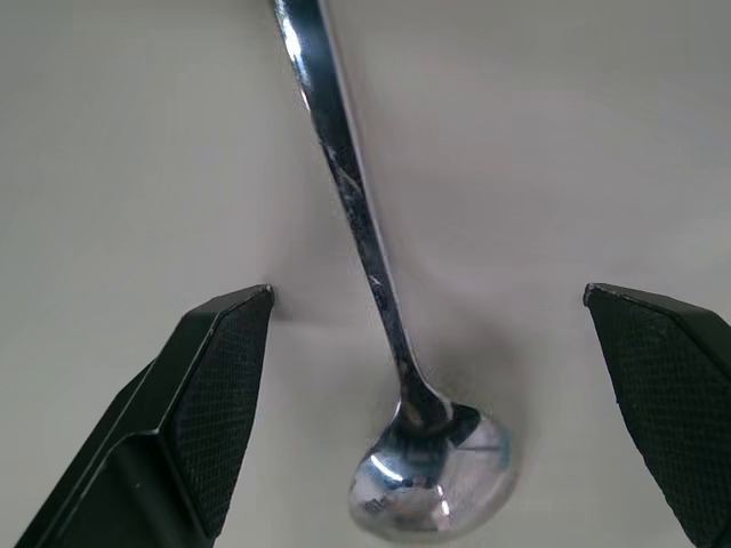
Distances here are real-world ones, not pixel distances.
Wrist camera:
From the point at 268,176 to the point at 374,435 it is 6.8 centimetres.
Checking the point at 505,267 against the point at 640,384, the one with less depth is the point at 640,384.
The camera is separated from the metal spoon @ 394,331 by 10.6 centimetres.
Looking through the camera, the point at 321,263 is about 10.0 centimetres away.
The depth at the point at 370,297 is 10.3 centimetres.
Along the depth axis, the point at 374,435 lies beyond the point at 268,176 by 2.0 centimetres.
